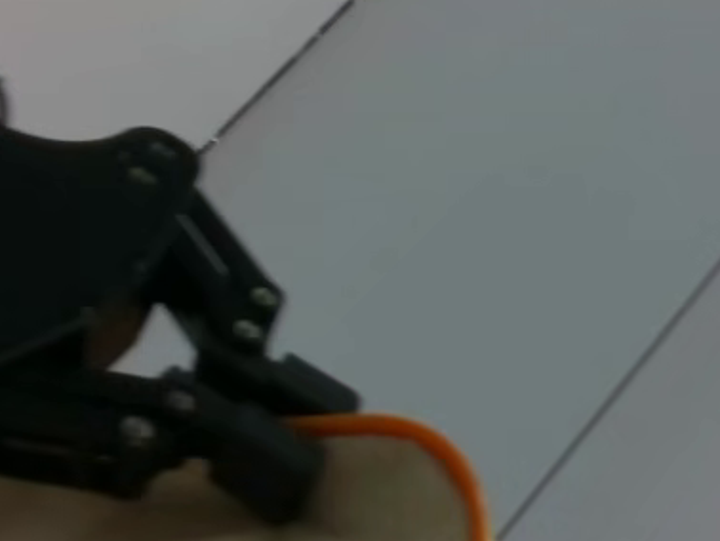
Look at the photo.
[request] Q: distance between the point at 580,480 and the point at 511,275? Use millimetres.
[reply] approx. 147 millimetres
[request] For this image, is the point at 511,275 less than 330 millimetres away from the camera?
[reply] no
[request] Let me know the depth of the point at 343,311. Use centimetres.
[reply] approx. 72.3 centimetres
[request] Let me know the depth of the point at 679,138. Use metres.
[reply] approx. 0.689 metres
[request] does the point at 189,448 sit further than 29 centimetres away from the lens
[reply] no
